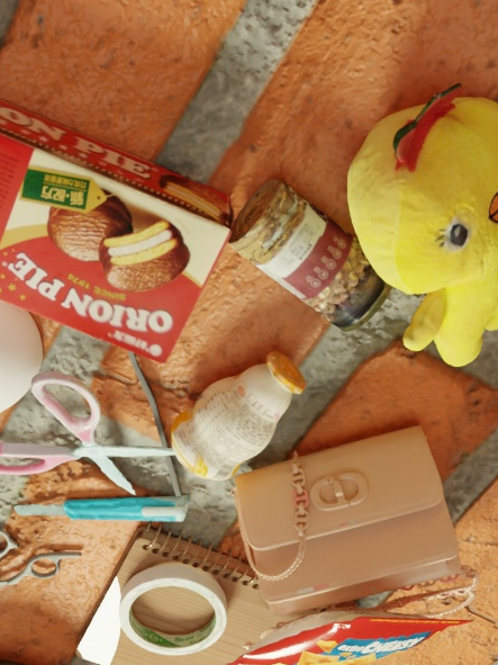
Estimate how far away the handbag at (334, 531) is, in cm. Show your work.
Edge pixels: (244, 549), (444, 499)
Actual size ≈ 16.9 cm
Size in pixels = sqrt((444 - 244)^2 + (549 - 499)^2) = 206 px
Focal length ≈ 1030 px
Depth = focal length * actual size / size in pixels = 1030 * 16.9 / 206 = 84.5 cm
